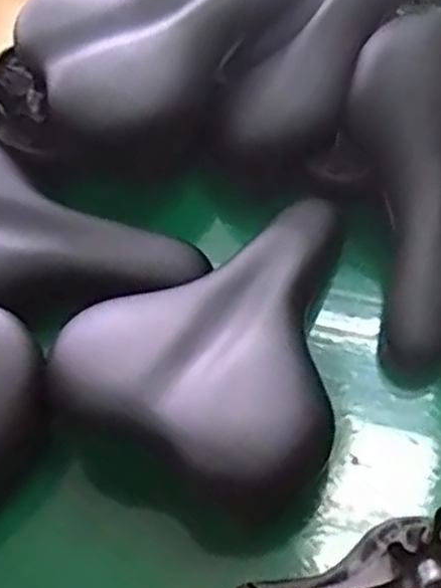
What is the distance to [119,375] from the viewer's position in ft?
1.36

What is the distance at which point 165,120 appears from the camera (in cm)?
59.2

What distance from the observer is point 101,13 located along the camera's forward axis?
57.1 cm

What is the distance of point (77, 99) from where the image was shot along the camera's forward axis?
55.4 cm

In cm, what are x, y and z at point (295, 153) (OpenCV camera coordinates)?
(5.7, -10.7, 55.3)

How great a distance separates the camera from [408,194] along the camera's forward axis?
0.51 metres

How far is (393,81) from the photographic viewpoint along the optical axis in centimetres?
50.5

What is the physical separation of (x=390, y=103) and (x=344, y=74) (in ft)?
0.14

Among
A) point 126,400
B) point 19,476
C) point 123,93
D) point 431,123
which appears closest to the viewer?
point 126,400

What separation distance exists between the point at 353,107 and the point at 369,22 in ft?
0.21

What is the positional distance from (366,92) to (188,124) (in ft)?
0.52

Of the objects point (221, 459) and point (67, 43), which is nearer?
point (221, 459)

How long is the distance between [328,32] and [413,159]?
11.7cm

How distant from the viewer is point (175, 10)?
0.56 m

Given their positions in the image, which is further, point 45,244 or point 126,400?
point 45,244

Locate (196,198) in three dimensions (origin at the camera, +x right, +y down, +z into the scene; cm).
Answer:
(-2.1, -8.5, 65.2)

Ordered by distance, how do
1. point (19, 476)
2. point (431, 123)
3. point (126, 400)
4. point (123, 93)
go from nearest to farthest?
point (126, 400), point (19, 476), point (431, 123), point (123, 93)

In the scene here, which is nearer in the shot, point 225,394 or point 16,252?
point 225,394

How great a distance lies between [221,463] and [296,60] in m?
0.30

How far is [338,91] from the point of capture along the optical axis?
53.1cm

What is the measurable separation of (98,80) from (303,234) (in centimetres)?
19.2

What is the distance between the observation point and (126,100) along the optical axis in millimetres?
566

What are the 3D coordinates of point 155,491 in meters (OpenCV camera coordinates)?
(-0.043, 0.132, 0.501)
